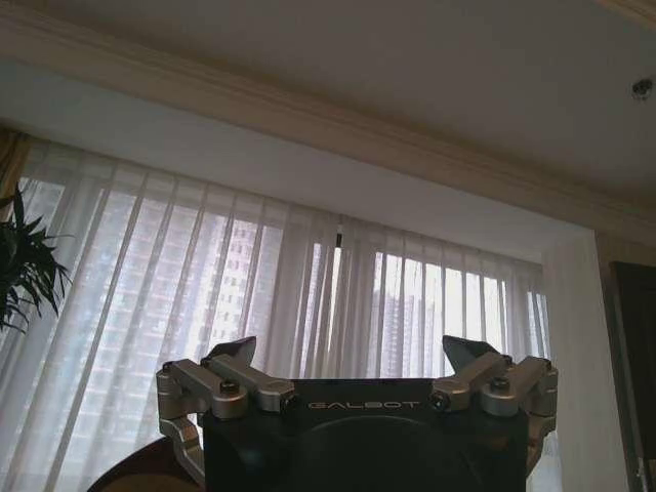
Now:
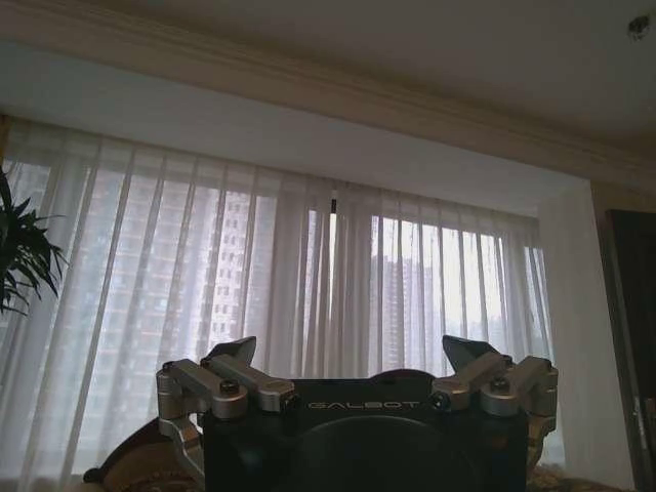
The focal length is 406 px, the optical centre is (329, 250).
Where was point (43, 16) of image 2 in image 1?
[76, 46]
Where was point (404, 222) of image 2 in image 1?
[408, 261]
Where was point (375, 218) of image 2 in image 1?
[379, 255]
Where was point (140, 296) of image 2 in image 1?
[140, 316]
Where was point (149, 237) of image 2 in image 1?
[154, 258]
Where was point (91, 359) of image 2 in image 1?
[85, 378]
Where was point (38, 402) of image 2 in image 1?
[26, 419]
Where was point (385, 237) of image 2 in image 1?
[389, 274]
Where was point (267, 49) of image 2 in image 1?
[284, 87]
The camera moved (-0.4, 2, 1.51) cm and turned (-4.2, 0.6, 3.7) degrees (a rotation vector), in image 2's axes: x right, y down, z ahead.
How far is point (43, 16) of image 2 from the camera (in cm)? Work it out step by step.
Same point in image 1: (76, 46)
Lens distortion: small
Corrected for the turn = (76, 46) rotated by (4.2, -0.6, -3.7) degrees = (46, 24)
Disparity in y = 24 - 16 = 8 px, too small to triangulate
Estimated depth ≈ 166.4 cm
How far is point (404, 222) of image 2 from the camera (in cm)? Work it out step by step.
Same point in image 1: (408, 261)
Lens distortion: small
Corrected for the turn = (408, 261) rotated by (4.2, -0.6, -3.7) degrees = (403, 226)
Disparity in y = 226 - 222 = 4 px, too small to triangulate
Estimated depth ≈ 306.4 cm
